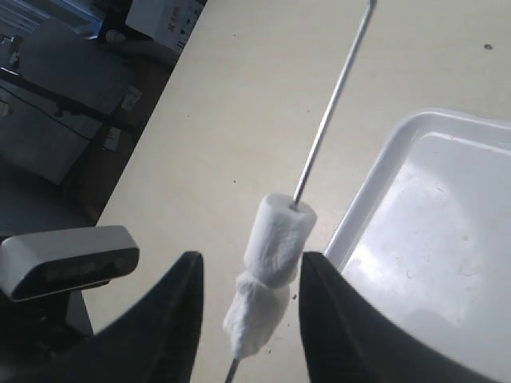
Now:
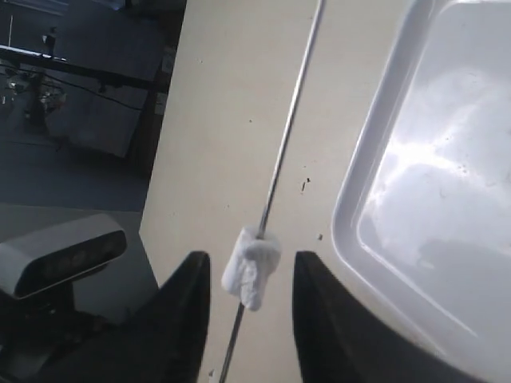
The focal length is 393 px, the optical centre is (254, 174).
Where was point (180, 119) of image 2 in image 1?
[151, 162]
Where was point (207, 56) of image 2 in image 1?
[193, 113]
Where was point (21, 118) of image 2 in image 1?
out of view
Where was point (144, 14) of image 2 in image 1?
[114, 51]
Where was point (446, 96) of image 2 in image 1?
[418, 201]
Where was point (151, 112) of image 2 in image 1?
[100, 145]
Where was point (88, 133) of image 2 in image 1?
[26, 152]
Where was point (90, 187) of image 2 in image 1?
[14, 208]
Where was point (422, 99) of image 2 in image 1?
[399, 199]
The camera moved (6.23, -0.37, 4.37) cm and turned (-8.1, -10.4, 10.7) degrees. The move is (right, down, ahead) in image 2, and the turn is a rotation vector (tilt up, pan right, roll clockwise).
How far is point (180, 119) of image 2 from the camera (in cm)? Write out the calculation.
Match in image 1: (151, 162)
Lens distortion: small
Without the rotation = (151, 162) rotated by (8.1, 10.4, -10.7) degrees = (218, 120)
Shift in x = 218 − 180 = 38 px
Pixels from centre = 218 − 254 = -36 px
Depth = (focal length × move right − pixels from centre × move ahead) / shift = (393 × 6.23 − (-36) × 4.37) / 38 = (2448.39 − (-157.32)) / 38 = 2605.71 / 38 = 68.6 cm
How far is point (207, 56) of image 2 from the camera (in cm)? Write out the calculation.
Match in image 1: (193, 113)
Lens distortion: small
Without the rotation = (193, 113) rotated by (8.1, 10.4, -10.7) degrees = (248, 62)
Shift in x = 248 − 207 = 41 px
Pixels from centre = 248 − 254 = -6 px
Depth = (focal length × move right − pixels from centre × move ahead) / shift = (393 × 6.23 − (-6) × 4.37) / 41 = (2448.39 − (-26.22)) / 41 = 2474.61 / 41 = 60.4 cm
